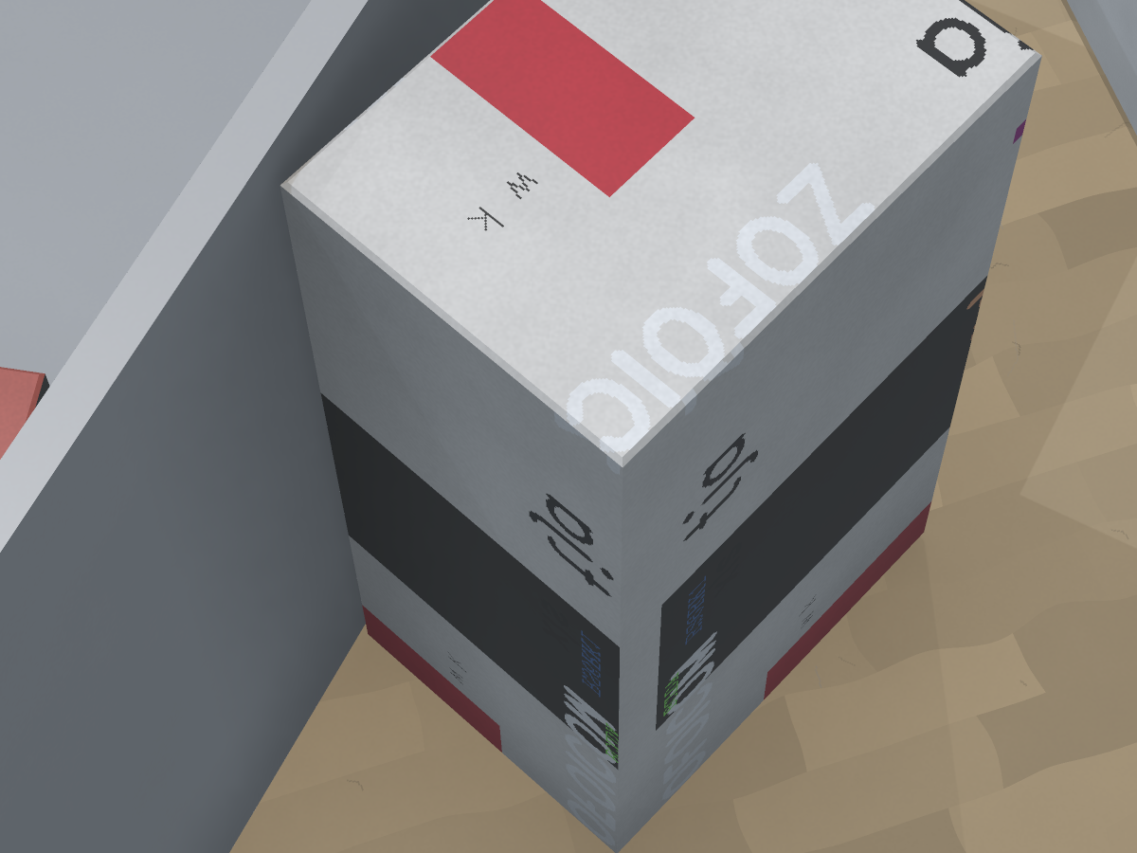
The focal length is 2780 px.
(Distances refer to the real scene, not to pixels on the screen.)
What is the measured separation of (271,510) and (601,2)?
4.12 inches

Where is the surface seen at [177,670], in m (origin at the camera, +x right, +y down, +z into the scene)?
(-0.062, 0.039, 0.441)

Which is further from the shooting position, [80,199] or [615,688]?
[80,199]

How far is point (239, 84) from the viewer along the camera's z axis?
58.7 cm

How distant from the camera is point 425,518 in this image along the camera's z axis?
0.450 meters

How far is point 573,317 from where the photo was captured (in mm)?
376

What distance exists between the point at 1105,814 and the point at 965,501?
0.222ft

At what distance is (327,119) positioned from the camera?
1.307 feet

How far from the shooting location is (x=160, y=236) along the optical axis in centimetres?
37.6

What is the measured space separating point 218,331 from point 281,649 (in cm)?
10.9

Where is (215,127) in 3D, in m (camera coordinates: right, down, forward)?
(-0.074, -0.063, 0.582)

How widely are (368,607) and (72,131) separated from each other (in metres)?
0.133

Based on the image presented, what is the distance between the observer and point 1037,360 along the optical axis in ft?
1.832

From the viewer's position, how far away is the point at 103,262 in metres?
0.568

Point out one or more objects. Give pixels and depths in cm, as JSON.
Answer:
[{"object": "box", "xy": [649, 352], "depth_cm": 37.4}]

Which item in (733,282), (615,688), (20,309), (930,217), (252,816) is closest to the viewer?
(733,282)

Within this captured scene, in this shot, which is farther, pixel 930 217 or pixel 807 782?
pixel 807 782

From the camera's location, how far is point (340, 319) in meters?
0.410
